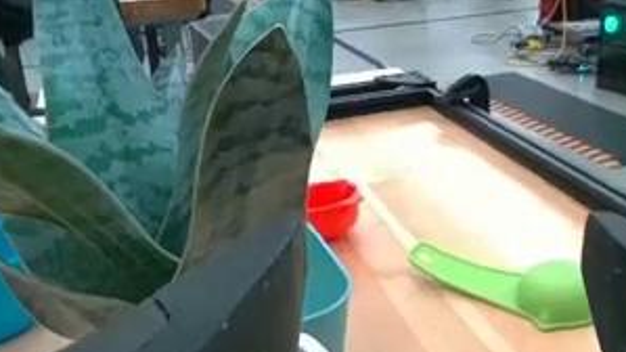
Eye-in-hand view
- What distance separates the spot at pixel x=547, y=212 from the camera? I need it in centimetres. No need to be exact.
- approx. 52 cm
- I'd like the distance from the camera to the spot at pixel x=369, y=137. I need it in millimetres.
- approx. 712 mm
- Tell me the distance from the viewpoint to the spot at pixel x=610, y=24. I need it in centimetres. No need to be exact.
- approx. 343 cm
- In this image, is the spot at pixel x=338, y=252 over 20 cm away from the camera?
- yes
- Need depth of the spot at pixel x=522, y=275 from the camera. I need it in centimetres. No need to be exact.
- approx. 43 cm
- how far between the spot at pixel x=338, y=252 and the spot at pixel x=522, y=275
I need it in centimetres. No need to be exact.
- approx. 14 cm
